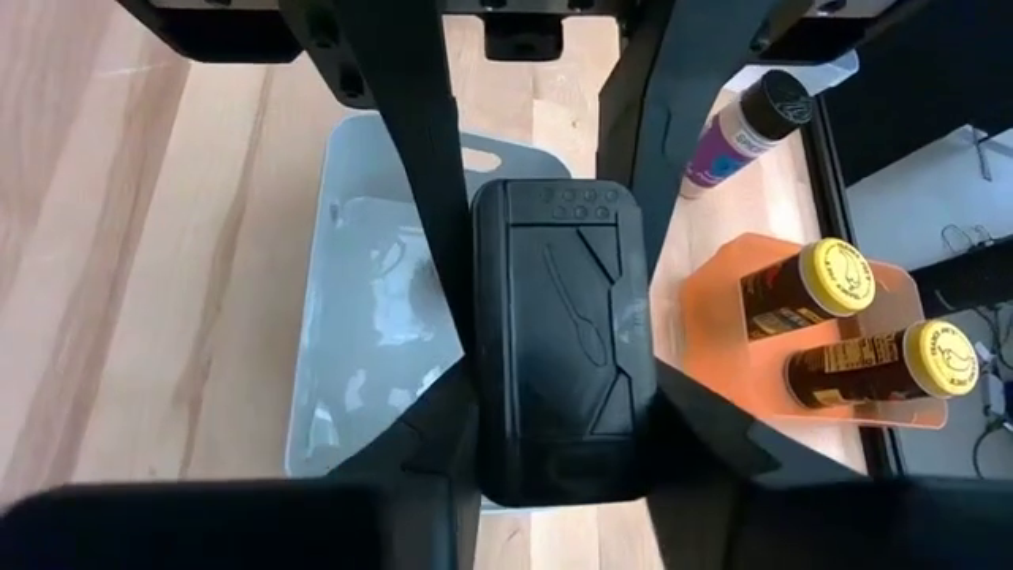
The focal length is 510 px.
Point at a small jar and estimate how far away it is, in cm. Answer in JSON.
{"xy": [912, 363], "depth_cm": 32.4}
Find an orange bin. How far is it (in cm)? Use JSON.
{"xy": [733, 364], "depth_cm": 33.2}
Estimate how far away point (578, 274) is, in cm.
9.1
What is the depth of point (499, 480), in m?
0.083
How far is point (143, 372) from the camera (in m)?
0.260
